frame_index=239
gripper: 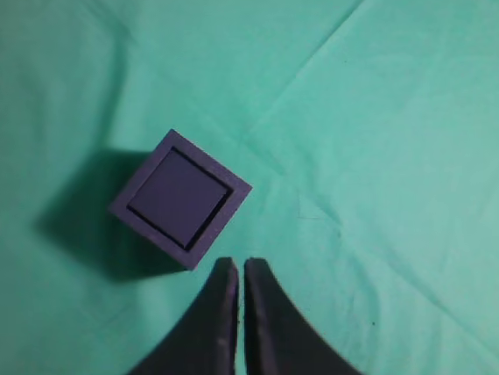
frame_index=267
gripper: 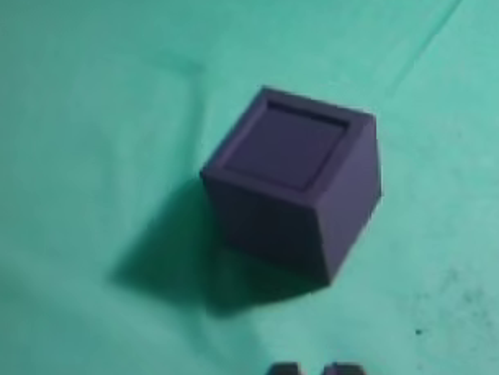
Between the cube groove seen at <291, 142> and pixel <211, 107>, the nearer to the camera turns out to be the cube groove seen at <291, 142>.
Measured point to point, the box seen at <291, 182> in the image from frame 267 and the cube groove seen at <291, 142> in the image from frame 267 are 3.3 centimeters apart.
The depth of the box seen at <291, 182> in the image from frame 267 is 46.0 centimeters.
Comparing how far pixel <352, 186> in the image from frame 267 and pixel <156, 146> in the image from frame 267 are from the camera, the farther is pixel <156, 146> in the image from frame 267.
